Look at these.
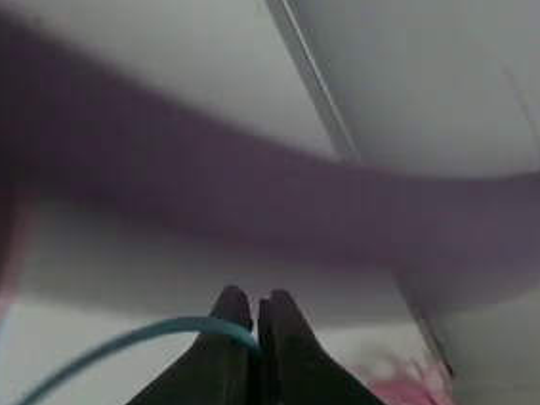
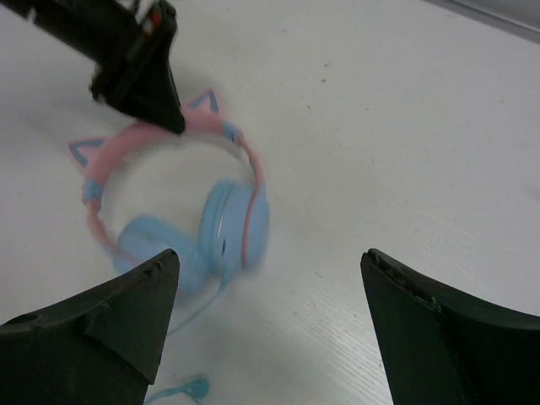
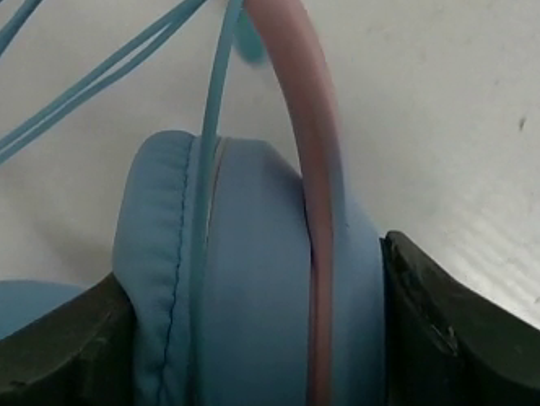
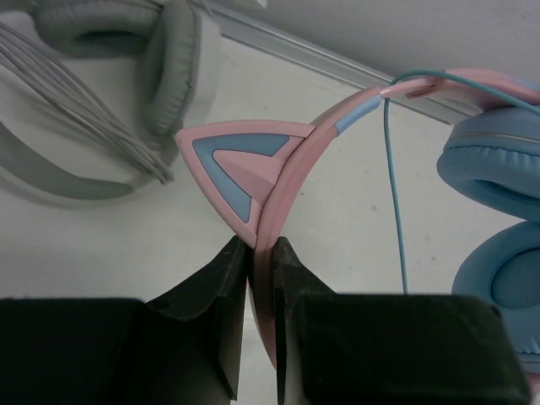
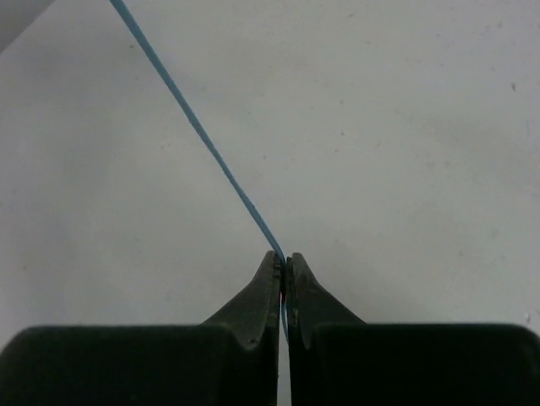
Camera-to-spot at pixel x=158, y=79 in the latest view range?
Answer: 348 millimetres
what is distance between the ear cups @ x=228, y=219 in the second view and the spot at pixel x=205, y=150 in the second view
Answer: 144 millimetres
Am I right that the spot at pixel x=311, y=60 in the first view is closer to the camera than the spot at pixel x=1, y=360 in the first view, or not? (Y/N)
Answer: N
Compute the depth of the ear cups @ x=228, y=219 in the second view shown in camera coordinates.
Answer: 281 millimetres
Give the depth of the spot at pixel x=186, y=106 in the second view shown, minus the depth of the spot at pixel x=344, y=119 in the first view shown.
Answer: -284 millimetres
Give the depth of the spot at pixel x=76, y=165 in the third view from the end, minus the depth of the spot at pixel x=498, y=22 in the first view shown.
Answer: -327 millimetres
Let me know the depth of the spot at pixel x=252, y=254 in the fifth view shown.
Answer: 231 millimetres
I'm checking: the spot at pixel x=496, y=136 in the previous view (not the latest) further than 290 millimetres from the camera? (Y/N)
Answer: N
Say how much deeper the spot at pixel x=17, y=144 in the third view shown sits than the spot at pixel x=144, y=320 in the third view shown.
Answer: 166 millimetres
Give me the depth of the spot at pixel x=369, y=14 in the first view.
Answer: 634 millimetres
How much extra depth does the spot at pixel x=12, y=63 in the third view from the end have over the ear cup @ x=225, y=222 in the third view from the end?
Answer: 157 millimetres
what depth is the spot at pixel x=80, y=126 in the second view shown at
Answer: 422 millimetres
